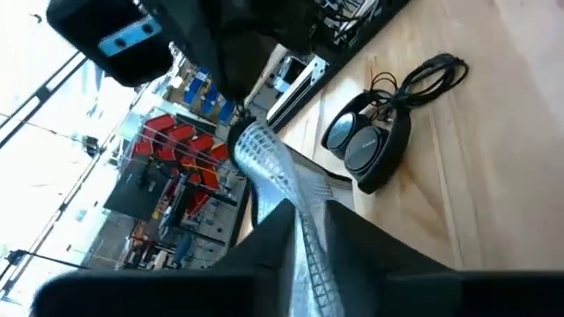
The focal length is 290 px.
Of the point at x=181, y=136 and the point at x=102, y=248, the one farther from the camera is the point at x=181, y=136.
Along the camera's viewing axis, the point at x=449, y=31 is 0.35 metres out.
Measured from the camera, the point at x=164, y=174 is 3.00 metres away.
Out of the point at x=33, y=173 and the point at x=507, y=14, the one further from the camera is the point at x=33, y=173.
